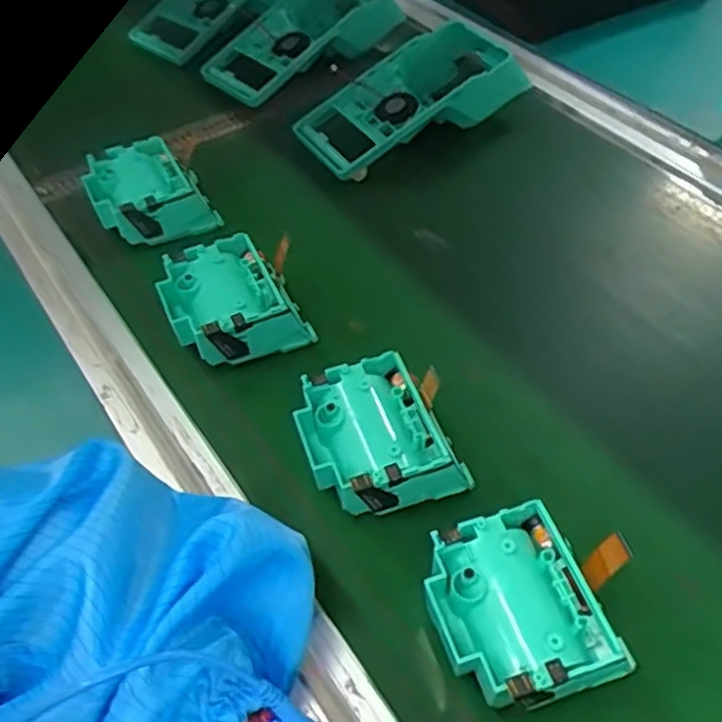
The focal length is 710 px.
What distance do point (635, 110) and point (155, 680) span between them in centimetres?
55.3

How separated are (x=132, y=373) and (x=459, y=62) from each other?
1.325 ft

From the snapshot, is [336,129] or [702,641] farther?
[336,129]

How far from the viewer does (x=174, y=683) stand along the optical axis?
0.245 metres

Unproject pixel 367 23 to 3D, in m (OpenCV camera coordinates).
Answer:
(0.006, -0.309, 0.655)

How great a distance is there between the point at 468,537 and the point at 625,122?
41.8 cm

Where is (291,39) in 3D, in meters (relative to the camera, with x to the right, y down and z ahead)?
(-0.066, -0.305, 0.677)

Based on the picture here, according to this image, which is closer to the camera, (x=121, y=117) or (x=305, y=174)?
(x=305, y=174)

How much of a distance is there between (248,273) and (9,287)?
0.184m

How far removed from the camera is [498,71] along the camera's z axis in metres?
0.567

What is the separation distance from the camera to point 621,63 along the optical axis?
2.421ft

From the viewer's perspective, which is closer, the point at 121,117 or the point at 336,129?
the point at 336,129

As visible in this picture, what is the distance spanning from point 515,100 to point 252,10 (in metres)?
0.279

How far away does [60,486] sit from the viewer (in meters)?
0.320

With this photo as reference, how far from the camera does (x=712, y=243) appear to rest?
1.639 ft

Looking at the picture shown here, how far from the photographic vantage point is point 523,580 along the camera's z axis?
11.96 inches

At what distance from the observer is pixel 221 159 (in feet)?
2.022

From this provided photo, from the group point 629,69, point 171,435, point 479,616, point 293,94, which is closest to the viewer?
point 479,616

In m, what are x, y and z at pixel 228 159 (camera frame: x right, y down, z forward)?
(-0.114, -0.174, 0.616)

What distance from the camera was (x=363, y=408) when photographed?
0.369m

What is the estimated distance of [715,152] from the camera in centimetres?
55.4

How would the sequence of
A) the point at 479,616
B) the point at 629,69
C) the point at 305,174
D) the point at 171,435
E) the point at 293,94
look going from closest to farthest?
1. the point at 479,616
2. the point at 171,435
3. the point at 305,174
4. the point at 293,94
5. the point at 629,69

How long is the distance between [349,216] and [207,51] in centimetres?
25.9
